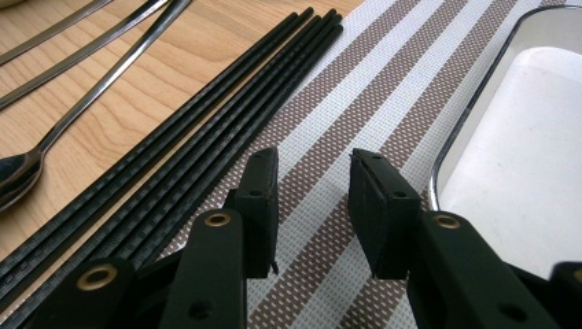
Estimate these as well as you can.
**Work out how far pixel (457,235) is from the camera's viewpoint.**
roughly 6.1 cm

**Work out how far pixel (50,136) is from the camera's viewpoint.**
roughly 12.9 cm

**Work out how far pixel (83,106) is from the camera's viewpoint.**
roughly 13.8 cm

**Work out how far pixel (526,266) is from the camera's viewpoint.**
roughly 9.9 cm

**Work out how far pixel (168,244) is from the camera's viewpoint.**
roughly 10.4 cm

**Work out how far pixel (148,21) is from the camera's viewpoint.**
roughly 17.0 cm

